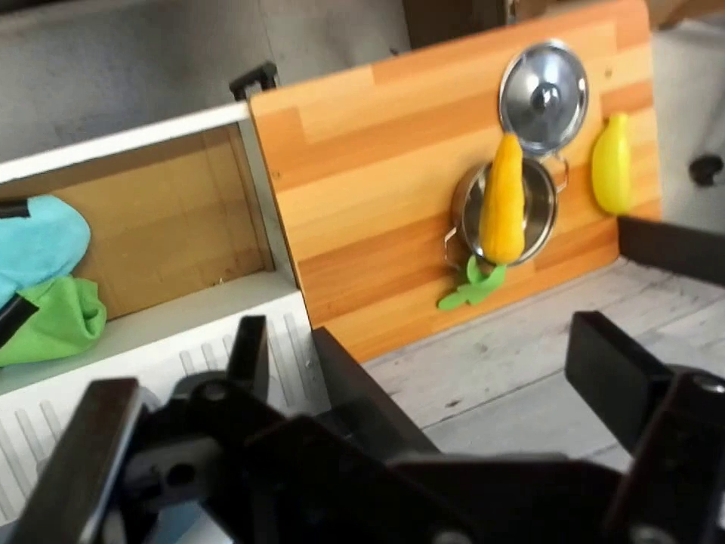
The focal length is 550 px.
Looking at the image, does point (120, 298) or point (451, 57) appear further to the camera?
point (120, 298)

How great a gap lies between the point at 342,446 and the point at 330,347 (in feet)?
1.176

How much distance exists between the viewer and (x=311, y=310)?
472 millimetres

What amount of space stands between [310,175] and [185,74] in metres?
0.590

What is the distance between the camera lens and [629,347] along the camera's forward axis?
14.0cm

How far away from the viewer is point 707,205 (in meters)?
1.389

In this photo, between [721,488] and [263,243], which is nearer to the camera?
[721,488]

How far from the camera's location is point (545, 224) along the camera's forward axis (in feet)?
1.644

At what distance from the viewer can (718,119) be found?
1.337 m

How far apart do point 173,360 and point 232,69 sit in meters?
0.646

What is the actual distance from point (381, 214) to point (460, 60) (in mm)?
140

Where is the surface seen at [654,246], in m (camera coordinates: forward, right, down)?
(0.537, 0.272, -0.024)

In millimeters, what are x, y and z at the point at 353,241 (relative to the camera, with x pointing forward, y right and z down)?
(467, -8, -26)

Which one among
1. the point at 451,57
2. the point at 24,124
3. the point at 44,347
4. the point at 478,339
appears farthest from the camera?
the point at 24,124

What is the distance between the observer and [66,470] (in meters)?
0.087

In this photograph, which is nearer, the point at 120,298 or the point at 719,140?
the point at 120,298

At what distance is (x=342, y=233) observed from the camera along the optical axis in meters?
0.461

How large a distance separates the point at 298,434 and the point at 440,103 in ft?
1.360

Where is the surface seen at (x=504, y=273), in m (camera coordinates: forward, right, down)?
(0.500, 0.125, 0.001)

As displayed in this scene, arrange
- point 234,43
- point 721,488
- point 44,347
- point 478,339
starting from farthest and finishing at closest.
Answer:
point 234,43
point 478,339
point 44,347
point 721,488

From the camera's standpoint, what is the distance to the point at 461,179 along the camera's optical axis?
19.22 inches

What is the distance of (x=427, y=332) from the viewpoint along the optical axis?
0.519m

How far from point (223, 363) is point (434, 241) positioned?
0.211m
